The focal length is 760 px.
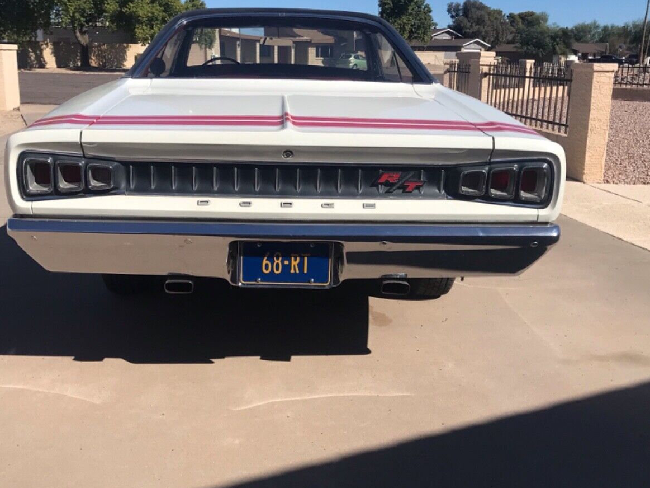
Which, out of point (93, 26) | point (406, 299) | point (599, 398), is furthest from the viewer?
point (93, 26)

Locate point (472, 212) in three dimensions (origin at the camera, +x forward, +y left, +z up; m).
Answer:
(3.05, -0.59, 0.13)

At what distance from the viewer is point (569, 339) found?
4.16 metres

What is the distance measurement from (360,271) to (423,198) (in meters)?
0.39

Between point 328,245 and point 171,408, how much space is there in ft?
3.30

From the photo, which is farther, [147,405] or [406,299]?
[406,299]

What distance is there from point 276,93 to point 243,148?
1045 millimetres

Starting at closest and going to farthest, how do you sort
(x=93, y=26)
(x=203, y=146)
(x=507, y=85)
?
(x=203, y=146)
(x=507, y=85)
(x=93, y=26)

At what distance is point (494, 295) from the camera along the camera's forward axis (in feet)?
15.9

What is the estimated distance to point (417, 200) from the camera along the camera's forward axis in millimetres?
3064

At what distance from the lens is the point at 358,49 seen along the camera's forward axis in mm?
4696

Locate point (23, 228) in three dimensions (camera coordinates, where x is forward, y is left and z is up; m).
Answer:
(2.90, 1.18, 0.06)

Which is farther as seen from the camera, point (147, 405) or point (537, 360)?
point (537, 360)

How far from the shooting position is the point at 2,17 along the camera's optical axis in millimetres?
45459

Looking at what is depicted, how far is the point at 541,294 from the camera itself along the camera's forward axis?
192 inches

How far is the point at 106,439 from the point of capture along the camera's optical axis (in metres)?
3.01

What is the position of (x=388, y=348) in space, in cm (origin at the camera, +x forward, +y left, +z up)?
(396, -32, -54)

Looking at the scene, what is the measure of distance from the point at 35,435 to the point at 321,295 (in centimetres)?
204

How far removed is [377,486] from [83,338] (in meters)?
1.90

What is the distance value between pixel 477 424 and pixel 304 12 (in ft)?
9.26

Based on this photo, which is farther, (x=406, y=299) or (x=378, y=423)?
(x=406, y=299)

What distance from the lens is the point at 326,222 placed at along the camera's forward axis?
3001 mm

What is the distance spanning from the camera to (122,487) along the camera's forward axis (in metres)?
2.70
